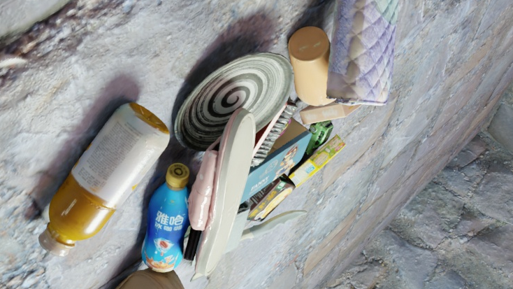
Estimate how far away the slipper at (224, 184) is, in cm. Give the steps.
Edges: (244, 108), (208, 275)
Real size across the line of sight ≈ 23.5 cm
Size in the image = √((244 - 208)² + (275 - 108)²) = 171 px
Focal length ≈ 640 px
Depth = focal length · real size / size in the image = 640 · 23.5 / 171 = 88.0 cm
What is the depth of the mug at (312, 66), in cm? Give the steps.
Edges: (307, 26), (312, 106)
Real size across the line of sight ≈ 11.9 cm
Size in the image = √((312 - 307)² + (106 - 26)²) = 80 px
Depth = focal length · real size / size in the image = 640 · 11.9 / 80 = 95.2 cm
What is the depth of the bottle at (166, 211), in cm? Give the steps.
Edges: (175, 162), (159, 272)
Real size across the line of sight ≈ 16.1 cm
Size in the image = √((175 - 159)² + (272 - 162)²) = 111 px
Depth = focal length · real size / size in the image = 640 · 16.1 / 111 = 92.8 cm
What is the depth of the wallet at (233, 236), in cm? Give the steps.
Edges: (187, 249), (247, 220)
Real size across the line of sight ≈ 11.5 cm
Size in the image = √((247 - 187)² + (249 - 220)²) = 67 px
Depth = focal length · real size / size in the image = 640 · 11.5 / 67 = 109.9 cm
